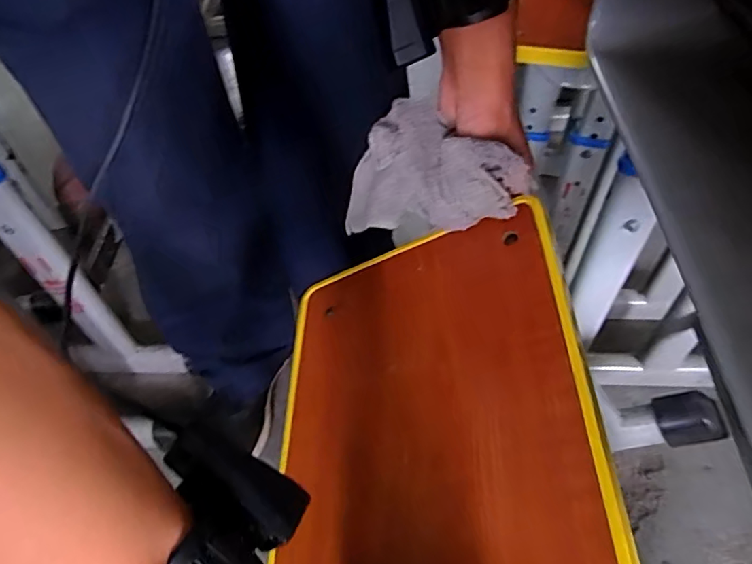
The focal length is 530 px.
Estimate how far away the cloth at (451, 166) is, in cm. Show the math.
Edge pixels: (352, 182), (535, 182)
Physical size ≈ 14.6 cm
Size in pixels = 535 - 352 = 183 px
Distance from the camera = focal length · physical size / size in pixels = 530 · 14.6 / 183 = 42.3 cm
